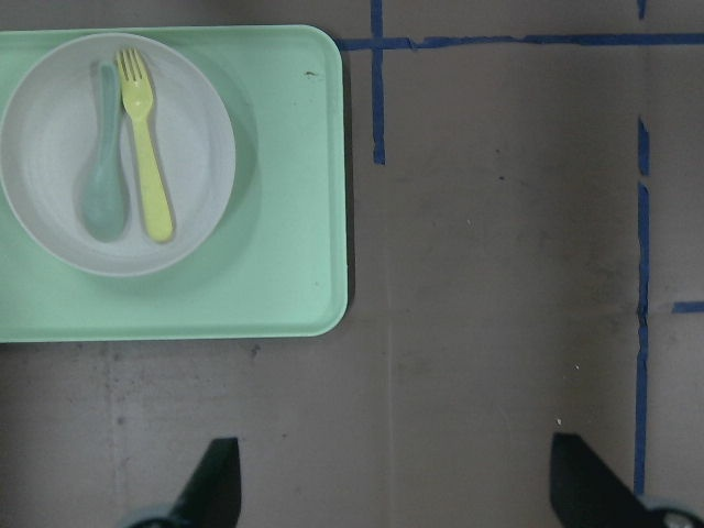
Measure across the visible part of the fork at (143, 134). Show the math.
Actual span ≈ 16.5 cm
Endpoints: (130, 48), (161, 241)
Apparent span = √((161 - 130)² + (241 - 48)²) = 195 px
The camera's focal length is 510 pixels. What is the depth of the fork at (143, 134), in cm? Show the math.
Distance = focal length × actual span / apparent span = 510 × 16.5 / 195 = 43.2 cm
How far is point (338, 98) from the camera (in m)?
0.446
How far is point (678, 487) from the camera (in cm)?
47.1
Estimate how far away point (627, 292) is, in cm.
46.0
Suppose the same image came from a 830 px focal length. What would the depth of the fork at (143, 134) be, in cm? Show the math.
Distance = focal length × actual span / apparent span = 830 × 16.5 / 195 = 70.2 cm
